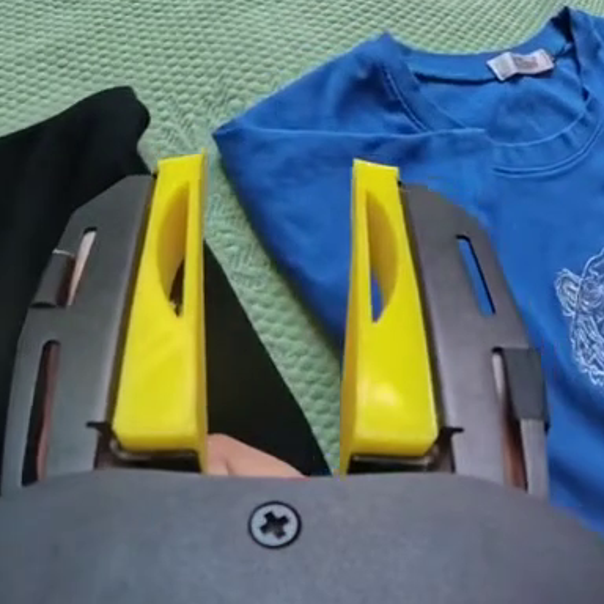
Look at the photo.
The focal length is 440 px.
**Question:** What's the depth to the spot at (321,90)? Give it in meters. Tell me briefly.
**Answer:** It's roughly 0.28 m from the lens.

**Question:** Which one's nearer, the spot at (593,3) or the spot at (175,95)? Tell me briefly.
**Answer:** Should be the spot at (175,95).

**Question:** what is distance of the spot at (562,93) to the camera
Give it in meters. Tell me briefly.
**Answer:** About 0.34 m.

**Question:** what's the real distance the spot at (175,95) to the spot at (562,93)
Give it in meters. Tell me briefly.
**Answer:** Around 0.35 m, point to point.

